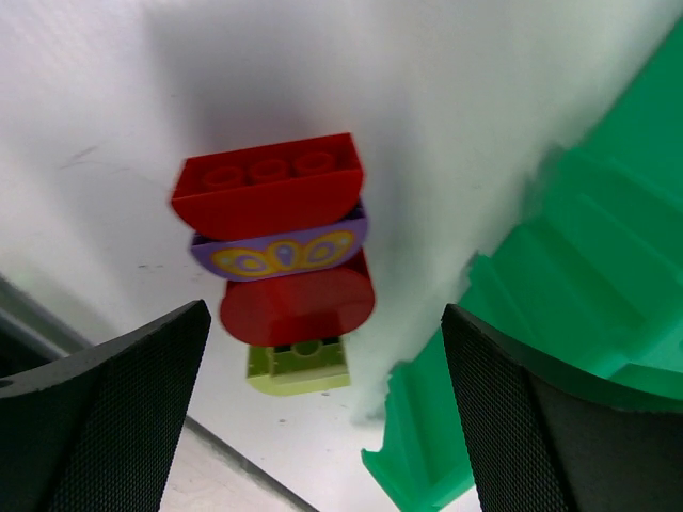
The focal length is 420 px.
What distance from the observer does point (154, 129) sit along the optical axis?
0.147 m

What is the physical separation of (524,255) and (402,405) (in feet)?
0.354

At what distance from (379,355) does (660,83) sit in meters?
0.176

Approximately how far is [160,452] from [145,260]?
0.095 meters

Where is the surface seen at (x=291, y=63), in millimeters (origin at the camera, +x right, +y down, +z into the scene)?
(-16, -65, 139)

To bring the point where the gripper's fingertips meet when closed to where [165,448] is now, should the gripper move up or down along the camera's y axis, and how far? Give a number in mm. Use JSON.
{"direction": "down", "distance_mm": 35}

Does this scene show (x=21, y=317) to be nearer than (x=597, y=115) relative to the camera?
No

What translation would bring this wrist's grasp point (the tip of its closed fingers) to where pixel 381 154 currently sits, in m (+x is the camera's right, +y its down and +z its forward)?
(0.022, -0.058, 0.013)

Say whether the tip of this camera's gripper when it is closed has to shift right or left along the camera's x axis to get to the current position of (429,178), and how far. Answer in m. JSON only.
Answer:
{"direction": "right", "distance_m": 0.043}

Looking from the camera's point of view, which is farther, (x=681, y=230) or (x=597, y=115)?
(x=597, y=115)

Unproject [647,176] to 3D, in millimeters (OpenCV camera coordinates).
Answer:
(97, -26, 131)

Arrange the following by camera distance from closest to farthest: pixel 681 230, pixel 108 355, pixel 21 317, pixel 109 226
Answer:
pixel 108 355
pixel 681 230
pixel 109 226
pixel 21 317

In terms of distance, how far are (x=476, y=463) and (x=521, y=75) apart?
13.0cm

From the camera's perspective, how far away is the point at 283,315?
0.167m

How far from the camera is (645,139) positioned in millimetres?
138

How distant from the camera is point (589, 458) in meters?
0.061

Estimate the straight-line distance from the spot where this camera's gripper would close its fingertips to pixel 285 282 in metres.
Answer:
0.018

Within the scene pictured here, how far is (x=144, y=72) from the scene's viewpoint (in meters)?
0.136

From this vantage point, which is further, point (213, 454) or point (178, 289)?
point (213, 454)

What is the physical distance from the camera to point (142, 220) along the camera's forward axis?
0.557 feet

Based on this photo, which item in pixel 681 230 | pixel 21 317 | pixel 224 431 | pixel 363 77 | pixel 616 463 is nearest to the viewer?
pixel 616 463

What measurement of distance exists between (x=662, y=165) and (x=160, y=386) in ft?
0.532

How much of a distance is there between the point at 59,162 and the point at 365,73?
0.116m

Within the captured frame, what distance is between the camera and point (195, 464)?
0.943 feet

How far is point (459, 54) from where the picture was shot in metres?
0.142

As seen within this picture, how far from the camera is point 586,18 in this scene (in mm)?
139

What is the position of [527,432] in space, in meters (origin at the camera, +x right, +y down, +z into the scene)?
(0.036, 0.034, 0.080)
